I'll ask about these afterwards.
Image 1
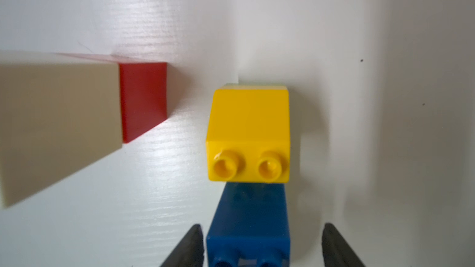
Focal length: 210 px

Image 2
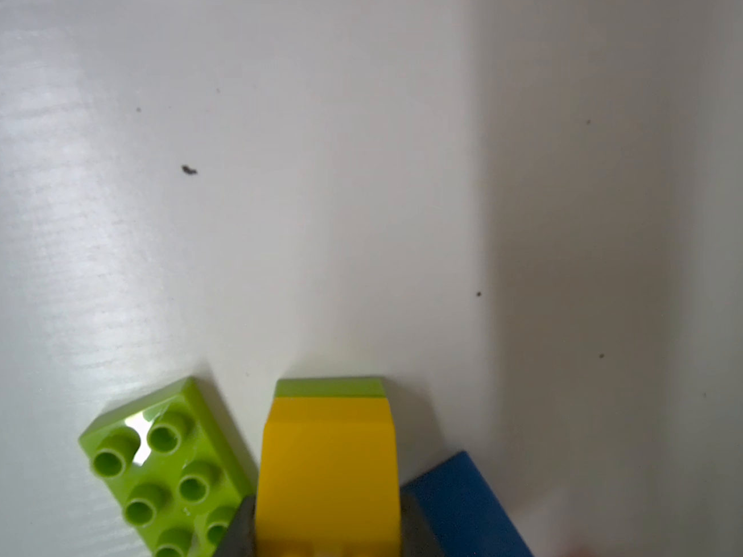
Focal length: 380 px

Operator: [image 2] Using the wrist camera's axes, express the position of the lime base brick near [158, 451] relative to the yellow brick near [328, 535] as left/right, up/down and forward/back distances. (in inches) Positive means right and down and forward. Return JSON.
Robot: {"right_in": -1.7, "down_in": -0.4, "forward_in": 0.8}
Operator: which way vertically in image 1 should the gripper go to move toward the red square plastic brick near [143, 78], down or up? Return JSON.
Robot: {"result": "up"}
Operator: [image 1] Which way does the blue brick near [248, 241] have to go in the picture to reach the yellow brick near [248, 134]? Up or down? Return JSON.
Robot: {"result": "up"}
